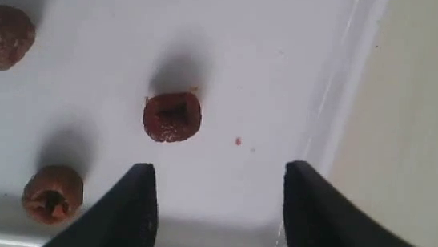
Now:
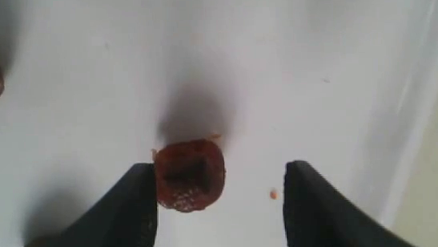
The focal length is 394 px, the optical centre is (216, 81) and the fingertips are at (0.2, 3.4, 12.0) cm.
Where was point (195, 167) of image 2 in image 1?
[178, 108]
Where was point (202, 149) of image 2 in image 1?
[184, 95]
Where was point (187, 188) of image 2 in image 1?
[172, 121]
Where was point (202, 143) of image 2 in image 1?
[184, 94]
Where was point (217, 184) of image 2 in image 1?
[195, 122]
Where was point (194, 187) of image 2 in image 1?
[178, 120]
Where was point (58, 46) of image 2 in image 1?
[78, 10]
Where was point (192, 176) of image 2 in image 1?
[176, 112]
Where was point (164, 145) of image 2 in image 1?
[154, 94]
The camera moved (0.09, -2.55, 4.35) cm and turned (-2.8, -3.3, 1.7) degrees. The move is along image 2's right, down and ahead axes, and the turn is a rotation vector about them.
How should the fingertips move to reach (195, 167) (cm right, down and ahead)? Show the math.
Match in image 1: (178, 108)
Lens distortion: small
Without the rotation = (178, 108) rotated by (2.8, 3.3, -1.7) degrees = (201, 89)
Disparity in y = 89 - 167 = -78 px
Pixels from centre = 89 - 81 = 8 px
Depth = (focal length × move down - pixels from centre × move ahead) / disparity = (394 × (-2.55) - 8 × 4.35) / (-78) = (-1004.7 - 34.8) / (-78) = -1039.5 / (-78) = 13.3 cm
Right of the camera = (x - centre x) × depth / focal length = (195 - 216) × 13.3 / 394 = -0.7 cm
Down from the camera = (y - centre y) × depth / focal length = (167 - 81) × 13.3 / 394 = 2.9 cm
Offset = (right, down, depth) - fingertips = (-0.7, 2.9, 13.3) - (0.2, 3.4, 12.0) = (-0.9, -0.5, 1.3) cm
Is that point where the fingertips would close? maybe
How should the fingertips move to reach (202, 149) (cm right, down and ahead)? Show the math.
Match in image 1: (184, 95)
Lens distortion: small
Without the rotation = (184, 95) rotated by (2.8, 3.3, -1.7) degrees = (207, 76)
Disparity in y = 76 - 149 = -73 px
Pixels from centre = 76 - 81 = -5 px
Depth = (focal length × move down - pixels from centre × move ahead) / disparity = (394 × (-2.55) - (-5) × 4.35) / (-73) = (-1004.7 - (-21.75)) / (-73) = -982.95 / (-73) = 13.5 cm
Right of the camera = (x - centre x) × depth / focal length = (202 - 216) × 13.5 / 394 = -0.5 cm
Down from the camera = (y - centre y) × depth / focal length = (149 - 81) × 13.5 / 394 = 2.3 cm
Offset = (right, down, depth) - fingertips = (-0.5, 2.3, 13.5) - (0.2, 3.4, 12.0) = (-0.7, -1.1, 1.5) cm
Is that point where the fingertips would close? no
